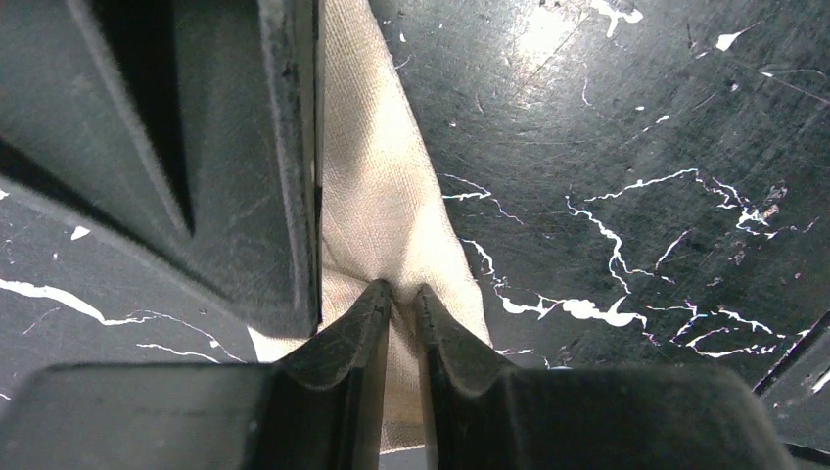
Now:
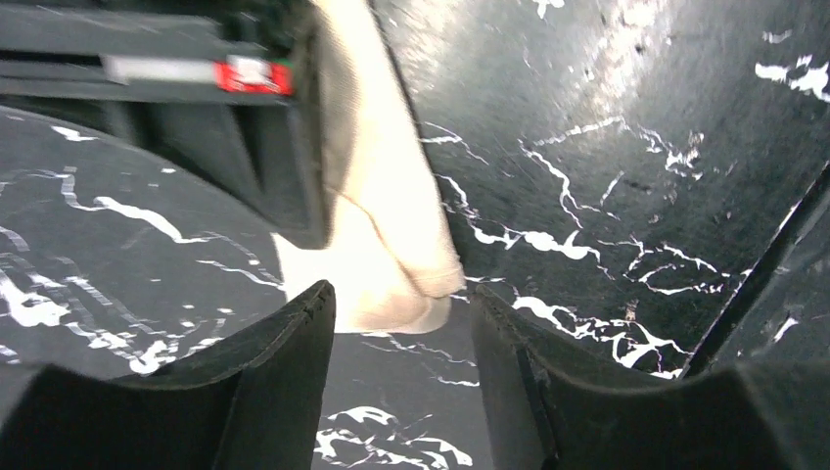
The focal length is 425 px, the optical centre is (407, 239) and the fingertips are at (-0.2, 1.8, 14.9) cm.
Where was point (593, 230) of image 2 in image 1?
[642, 295]
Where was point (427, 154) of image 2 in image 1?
[447, 212]
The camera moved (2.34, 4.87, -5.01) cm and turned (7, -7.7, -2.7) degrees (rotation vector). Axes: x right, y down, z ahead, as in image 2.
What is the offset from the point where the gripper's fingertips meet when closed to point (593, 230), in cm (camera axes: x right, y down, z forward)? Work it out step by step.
In image 1: (642, 295)
Lens distortion: small
With the camera's turn undone = (642, 295) rotated by (-7, 7.7, 2.7) degrees = (726, 371)
Parallax in y = 371 - 230 = 141 px
Pixels from centre = 371 - 239 = 132 px
Depth = (focal length * move down - pixels from centre * move ahead) / parallax = (425 * 4.87 - 132 * (-5.01)) / 141 = (2069.75 - (-661.32)) / 141 = 2731.07 / 141 = 19.4 cm
Right of the camera = (x - centre x) * depth / focal length = (593 - 407) * 19.4 / 425 = 8.5 cm
Down from the camera = (y - centre y) * depth / focal length = (230 - 239) * 19.4 / 425 = -0.4 cm
Offset = (right, down, depth) - fingertips = (8.5, -0.4, 19.4) - (-0.2, 1.8, 14.9) = (8.7, -2.2, 4.5) cm
Between the fingers? no
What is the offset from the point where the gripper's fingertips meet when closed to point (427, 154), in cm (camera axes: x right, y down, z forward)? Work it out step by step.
In image 1: (447, 212)
Lens distortion: small
With the camera's turn undone = (447, 212) rotated by (-7, 7.7, 2.7) degrees = (506, 267)
Parallax in y = 267 - 154 = 113 px
Pixels from centre = 267 - 239 = 28 px
Depth = (focal length * move down - pixels from centre * move ahead) / parallax = (425 * 4.87 - 28 * (-5.01)) / 113 = (2069.75 - (-140.28)) / 113 = 2210.03 / 113 = 19.6 cm
Right of the camera = (x - centre x) * depth / focal length = (427 - 407) * 19.6 / 425 = 0.9 cm
Down from the camera = (y - centre y) * depth / focal length = (154 - 239) * 19.6 / 425 = -3.9 cm
Offset = (right, down, depth) - fingertips = (0.9, -3.9, 19.6) - (-0.2, 1.8, 14.9) = (1.1, -5.7, 4.7) cm
Between the fingers? no
